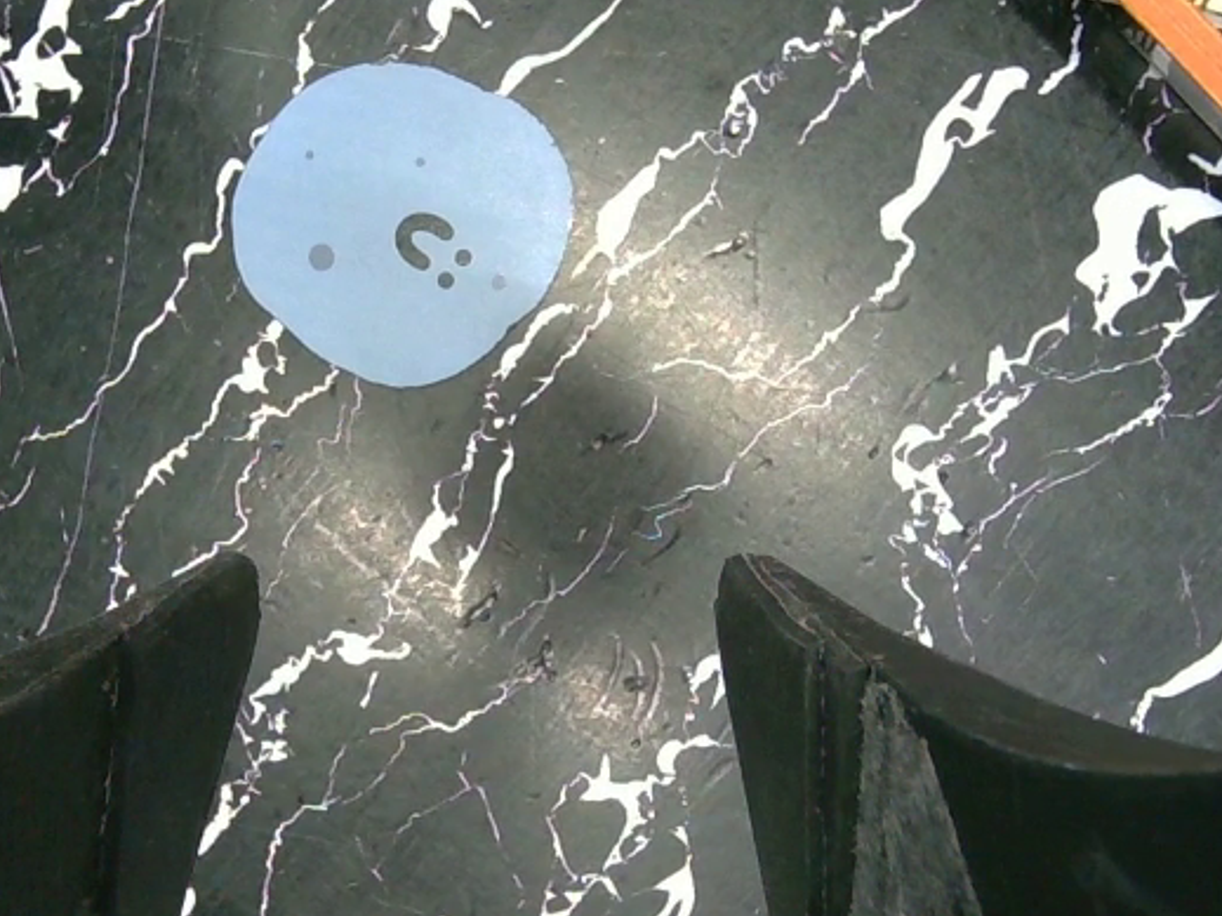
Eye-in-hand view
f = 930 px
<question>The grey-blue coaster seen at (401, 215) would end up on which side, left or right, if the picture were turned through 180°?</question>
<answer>right</answer>
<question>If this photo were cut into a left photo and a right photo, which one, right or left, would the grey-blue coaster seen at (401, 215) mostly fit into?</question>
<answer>left</answer>
